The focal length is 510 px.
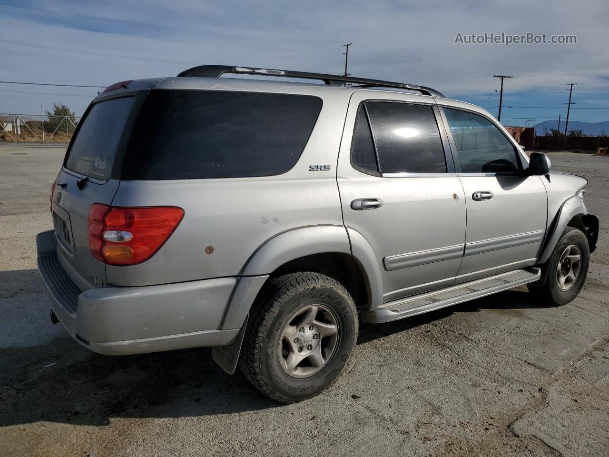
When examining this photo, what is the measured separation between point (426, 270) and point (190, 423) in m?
1.86

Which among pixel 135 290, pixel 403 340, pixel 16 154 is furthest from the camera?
pixel 16 154

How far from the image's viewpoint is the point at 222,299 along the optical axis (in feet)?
8.75

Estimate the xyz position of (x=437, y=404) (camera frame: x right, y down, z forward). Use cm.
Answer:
(79, 105, 306)

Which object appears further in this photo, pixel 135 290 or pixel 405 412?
pixel 405 412

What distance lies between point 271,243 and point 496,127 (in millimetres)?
2557

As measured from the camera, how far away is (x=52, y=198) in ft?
11.6

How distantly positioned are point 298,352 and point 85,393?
132 centimetres

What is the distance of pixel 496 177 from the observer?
4.09m

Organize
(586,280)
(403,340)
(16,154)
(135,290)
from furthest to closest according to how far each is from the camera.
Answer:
(16,154), (586,280), (403,340), (135,290)

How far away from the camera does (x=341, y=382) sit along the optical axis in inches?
131

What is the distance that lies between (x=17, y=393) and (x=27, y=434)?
494 millimetres

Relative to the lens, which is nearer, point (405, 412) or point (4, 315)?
point (405, 412)

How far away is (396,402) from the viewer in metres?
3.08

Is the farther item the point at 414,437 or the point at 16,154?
the point at 16,154

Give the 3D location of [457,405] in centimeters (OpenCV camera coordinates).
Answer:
(91, 105, 305)

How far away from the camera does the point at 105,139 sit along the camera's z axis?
2.96 metres

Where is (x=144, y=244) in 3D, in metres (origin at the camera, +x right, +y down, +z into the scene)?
(-0.77, 0.08, 2.46)

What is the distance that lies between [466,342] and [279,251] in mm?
2000

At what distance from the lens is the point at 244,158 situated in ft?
9.14

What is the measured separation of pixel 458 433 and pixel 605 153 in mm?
51014

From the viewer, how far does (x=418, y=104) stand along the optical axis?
12.2 ft

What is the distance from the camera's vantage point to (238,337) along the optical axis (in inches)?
109
